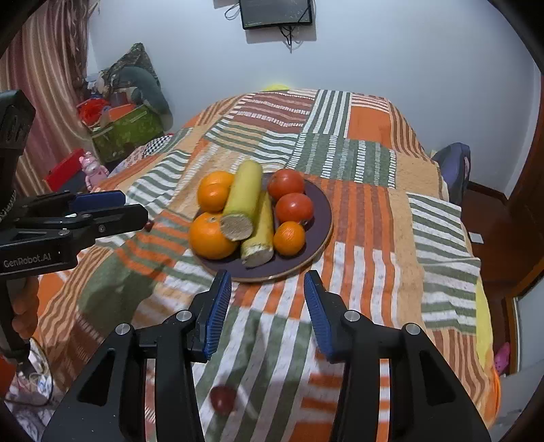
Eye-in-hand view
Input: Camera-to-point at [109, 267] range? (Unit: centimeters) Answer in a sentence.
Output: The camera's distance to the point at [109, 267] comes out to 23.2 centimetres.
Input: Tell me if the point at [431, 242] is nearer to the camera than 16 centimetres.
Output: no
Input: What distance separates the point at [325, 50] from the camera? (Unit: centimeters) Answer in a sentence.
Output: The camera's distance to the point at [325, 50] comes out to 85.1 centimetres.
